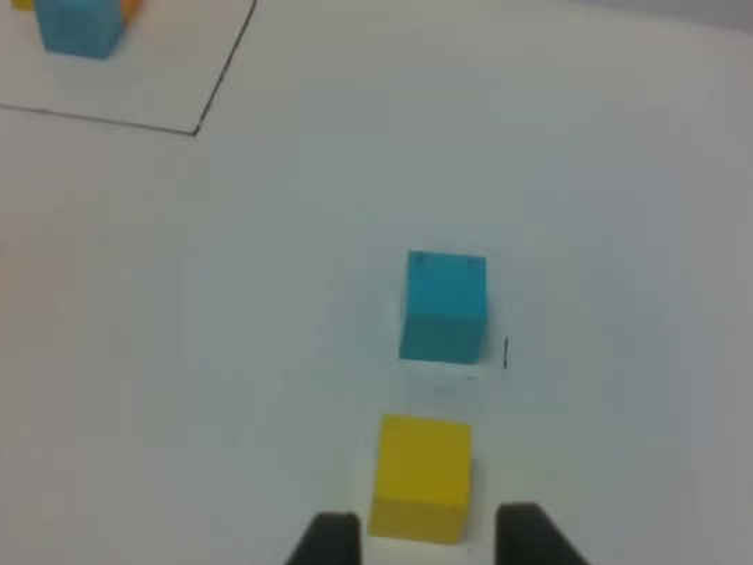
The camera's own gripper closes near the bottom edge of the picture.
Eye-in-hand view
What's the horizontal offset of the blue cube located at (444, 304) from the tool tip in this view?
1. right: 1.0 inches
2. left: 1.0 inches
-> 1
What is the remaining forward travel for the fingers to reach the blue cube located at (444, 304)?
1. 11.3 inches
2. 19.2 inches
-> 1
Is the yellow cube located at (421, 474) located on the left relative to the gripper in this image?
1. Yes
2. No
-> 2
